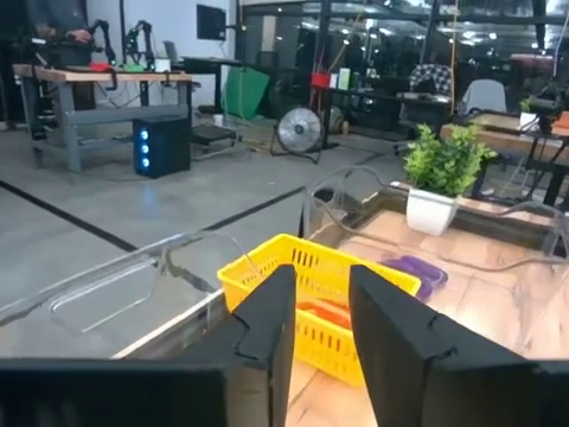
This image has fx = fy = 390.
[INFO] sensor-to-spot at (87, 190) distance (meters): 2.99
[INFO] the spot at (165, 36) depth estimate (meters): 4.23
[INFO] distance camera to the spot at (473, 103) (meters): 3.51
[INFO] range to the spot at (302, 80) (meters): 4.80
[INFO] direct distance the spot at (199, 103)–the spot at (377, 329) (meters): 5.32
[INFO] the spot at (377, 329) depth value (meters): 0.08
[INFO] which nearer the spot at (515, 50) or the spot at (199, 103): spot at (515, 50)
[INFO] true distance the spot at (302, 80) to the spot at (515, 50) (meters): 2.32
